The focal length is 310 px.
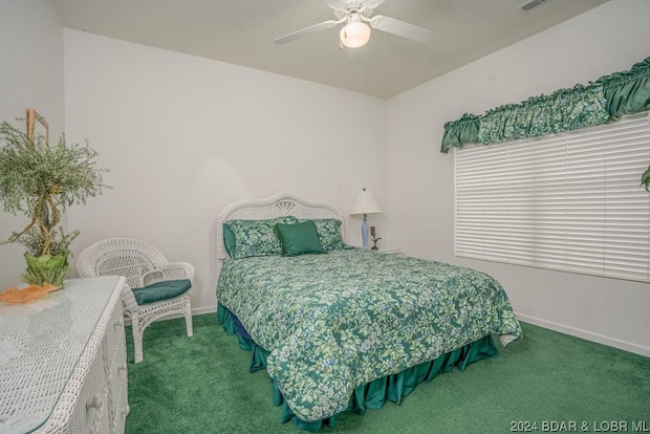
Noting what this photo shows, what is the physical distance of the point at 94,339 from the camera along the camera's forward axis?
0.98 m

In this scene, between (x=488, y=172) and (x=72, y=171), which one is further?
(x=488, y=172)

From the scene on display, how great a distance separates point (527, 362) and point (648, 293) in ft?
3.75

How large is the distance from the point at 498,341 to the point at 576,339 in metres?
0.72

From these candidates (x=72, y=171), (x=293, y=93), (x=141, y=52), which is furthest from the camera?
(x=293, y=93)

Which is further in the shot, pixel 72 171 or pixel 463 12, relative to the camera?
pixel 463 12

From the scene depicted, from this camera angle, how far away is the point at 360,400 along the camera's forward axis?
181cm

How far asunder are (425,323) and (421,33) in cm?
207

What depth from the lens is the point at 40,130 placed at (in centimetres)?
220

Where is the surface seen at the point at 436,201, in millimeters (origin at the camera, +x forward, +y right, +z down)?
(4213, 1498, -206)

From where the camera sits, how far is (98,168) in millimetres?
3090

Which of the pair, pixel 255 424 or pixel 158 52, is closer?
pixel 255 424

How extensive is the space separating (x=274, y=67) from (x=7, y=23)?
8.10 feet

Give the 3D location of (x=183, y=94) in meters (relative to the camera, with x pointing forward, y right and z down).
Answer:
(3.50, -1.57, -1.36)

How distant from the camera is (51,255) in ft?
5.22

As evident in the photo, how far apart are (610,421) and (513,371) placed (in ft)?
1.87

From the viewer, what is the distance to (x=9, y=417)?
606 mm

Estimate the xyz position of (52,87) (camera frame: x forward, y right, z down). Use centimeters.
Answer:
(260, -225, -107)

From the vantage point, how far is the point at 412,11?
8.87 feet

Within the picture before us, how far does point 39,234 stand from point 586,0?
4225 millimetres

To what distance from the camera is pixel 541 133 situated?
305cm

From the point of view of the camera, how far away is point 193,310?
356 cm

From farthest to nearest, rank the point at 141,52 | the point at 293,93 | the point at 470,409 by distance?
the point at 293,93
the point at 141,52
the point at 470,409
